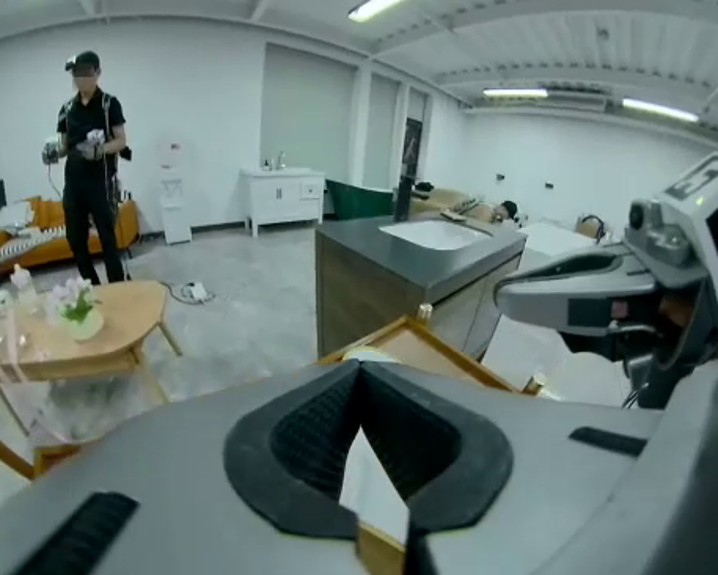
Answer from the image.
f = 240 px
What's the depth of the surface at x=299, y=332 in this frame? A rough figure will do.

Maybe 142 cm.

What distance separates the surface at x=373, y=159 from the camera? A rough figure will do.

Depth: 380 cm.

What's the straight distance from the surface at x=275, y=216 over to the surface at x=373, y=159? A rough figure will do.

217 cm

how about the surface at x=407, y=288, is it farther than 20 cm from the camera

yes

